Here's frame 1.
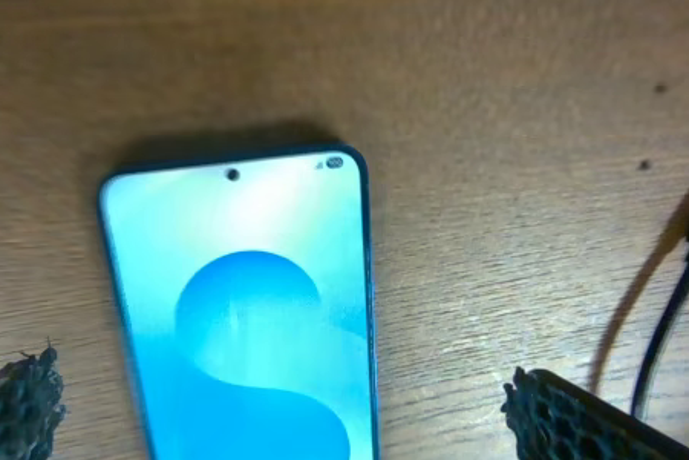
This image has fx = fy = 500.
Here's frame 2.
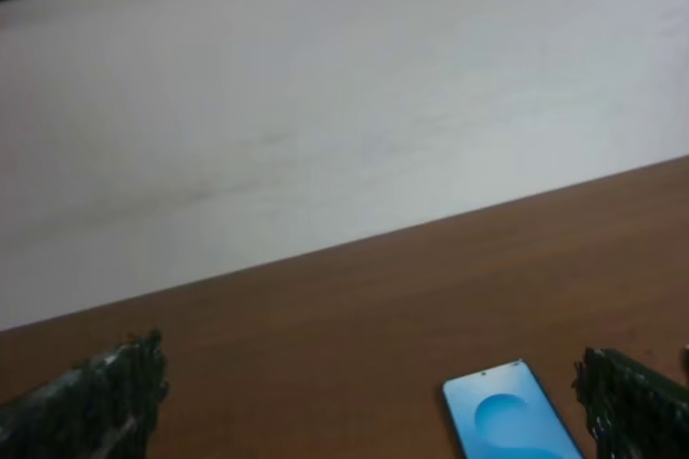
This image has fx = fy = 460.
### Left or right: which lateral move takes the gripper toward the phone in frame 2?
right

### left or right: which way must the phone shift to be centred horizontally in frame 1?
right

